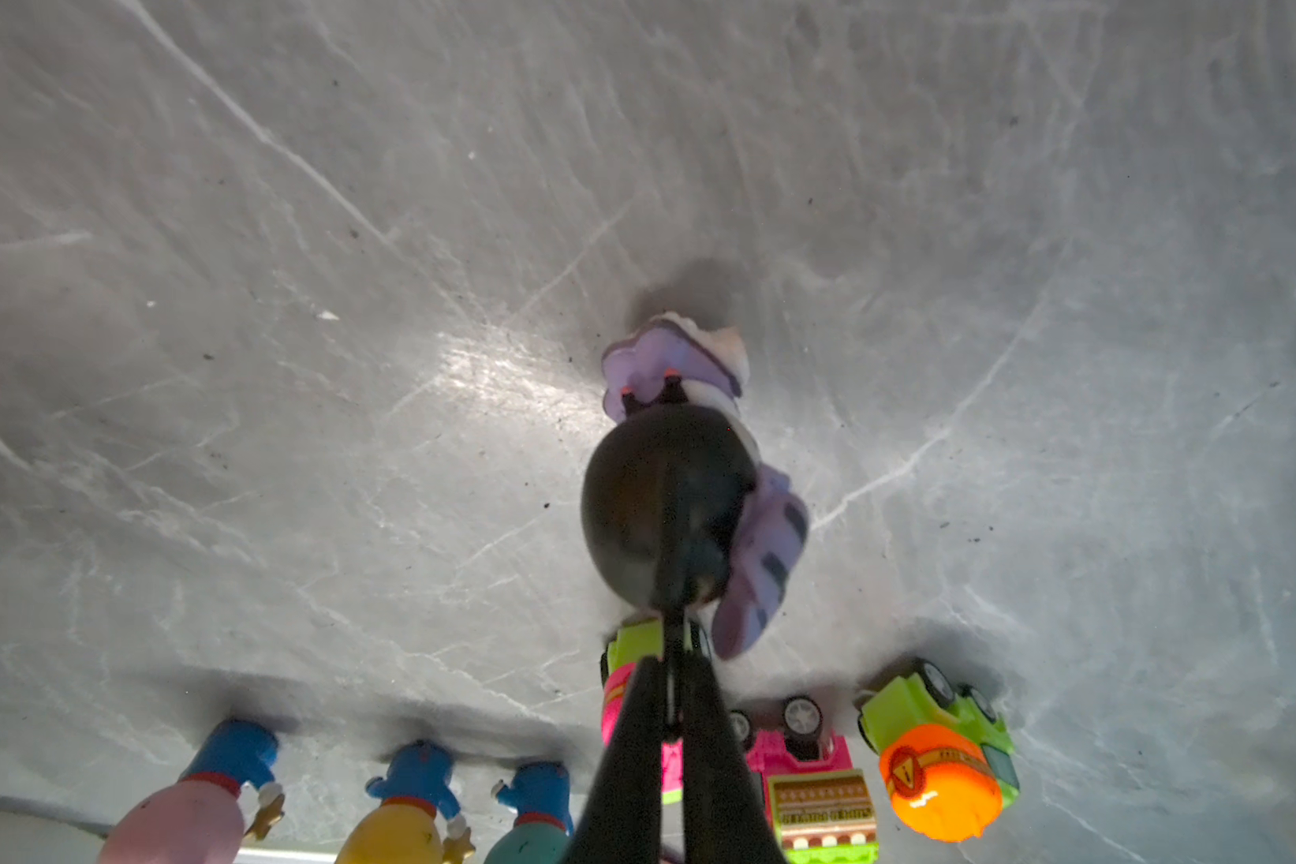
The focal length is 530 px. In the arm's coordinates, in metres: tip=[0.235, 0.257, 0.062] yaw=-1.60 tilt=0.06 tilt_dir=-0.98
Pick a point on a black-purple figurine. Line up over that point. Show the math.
Black-purple figurine: pixel (629, 511)
Where the gripper would land: (667, 501)
Error right in the image: about -0.008 m
Error up in the image: about 0.030 m
Image right, in the arm's axes = (cos(yaw), sin(yaw)) = (cos(-1.60), sin(-1.60)) = (-0.029, -1.000)
Image up, in the arm's axes = (-sin(yaw), cos(yaw)) = (1.000, -0.029)
Move = error right * image right + error up * image up = -0.008 * (-0.029, -1.000) + 0.030 * (1.000, -0.029) = (0.030, 0.007) m
Target = tip + move = (0.235, 0.257) + (0.030, 0.007) = (0.265, 0.264) m
Length of the move = sqrt(0.030^2 + 0.007^2) = 0.031 m
Lined up already (within 0.02 m)? 0.031 >= 0.02, so no
